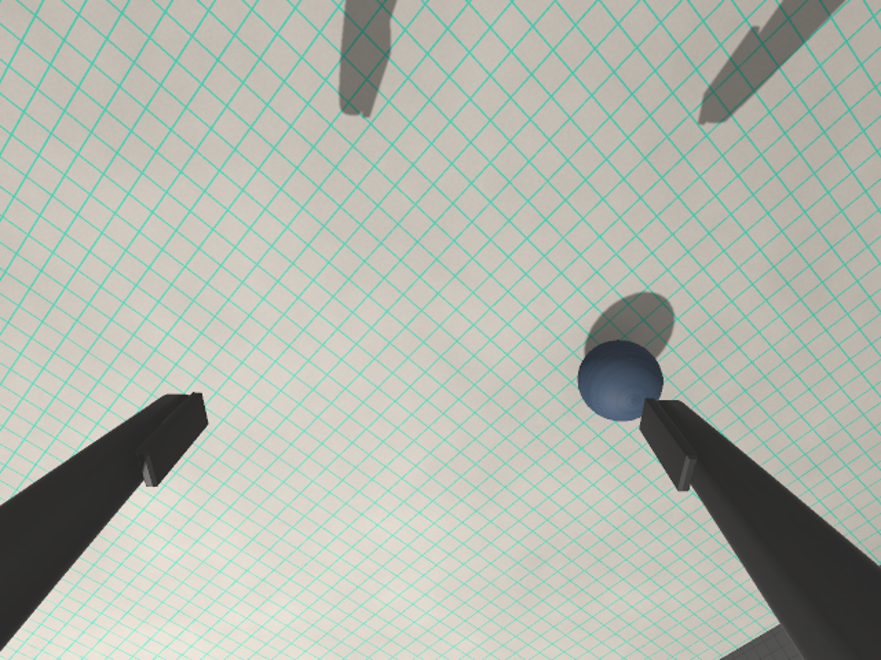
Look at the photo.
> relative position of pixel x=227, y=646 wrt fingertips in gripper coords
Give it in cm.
10.3 to the left; 17.7 down; 7.1 forward
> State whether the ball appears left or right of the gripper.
right
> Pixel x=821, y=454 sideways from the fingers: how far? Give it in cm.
15.3 to the right
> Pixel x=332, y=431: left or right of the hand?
left
